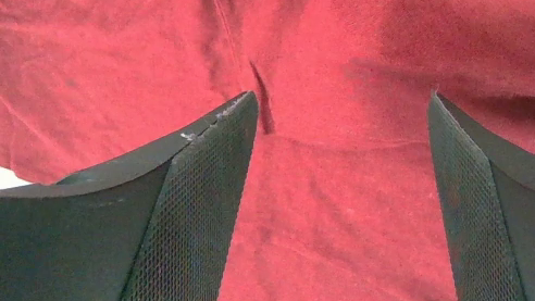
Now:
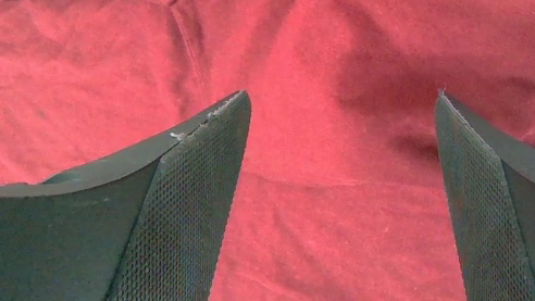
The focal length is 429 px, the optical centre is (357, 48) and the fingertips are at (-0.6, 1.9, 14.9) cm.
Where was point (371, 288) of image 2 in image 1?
[413, 257]
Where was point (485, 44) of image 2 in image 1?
out of view
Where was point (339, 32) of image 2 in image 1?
out of view
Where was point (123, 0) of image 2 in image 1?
out of view
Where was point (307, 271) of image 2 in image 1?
[345, 239]
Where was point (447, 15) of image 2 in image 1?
out of view
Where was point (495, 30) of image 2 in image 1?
out of view
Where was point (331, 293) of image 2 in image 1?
[371, 262]
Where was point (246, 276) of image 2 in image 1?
[281, 245]
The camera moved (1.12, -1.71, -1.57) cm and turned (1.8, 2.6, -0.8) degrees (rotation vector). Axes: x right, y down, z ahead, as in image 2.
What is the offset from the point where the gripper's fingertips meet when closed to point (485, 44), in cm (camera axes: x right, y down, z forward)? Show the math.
In image 1: out of view, so can't triangulate
Depth ~ 20.5 cm
Right of the camera = (x - centre x) * depth / focal length = (485 - 357) * 20.5 / 429 = 6.1 cm
Down from the camera = (y - centre y) * depth / focal length = (44 - 48) * 20.5 / 429 = -0.2 cm
From the fingertips = (right, down, depth) - fingertips = (6.1, -0.2, 20.5) - (-0.6, 1.9, 14.9) = (6.7, -2.1, 5.6) cm
Would closing now pinch that exact spot? no
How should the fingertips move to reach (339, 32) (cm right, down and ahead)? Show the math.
In image 1: out of view, so can't triangulate
Depth ~ 22.3 cm
Right of the camera = (x - centre x) * depth / focal length = (339 - 357) * 22.3 / 429 = -0.9 cm
Down from the camera = (y - centre y) * depth / focal length = (32 - 48) * 22.3 / 429 = -0.8 cm
From the fingertips = (right, down, depth) - fingertips = (-0.9, -0.8, 22.3) - (-0.6, 1.9, 14.9) = (-0.3, -2.7, 7.4) cm
Would closing now pinch that exact spot? no
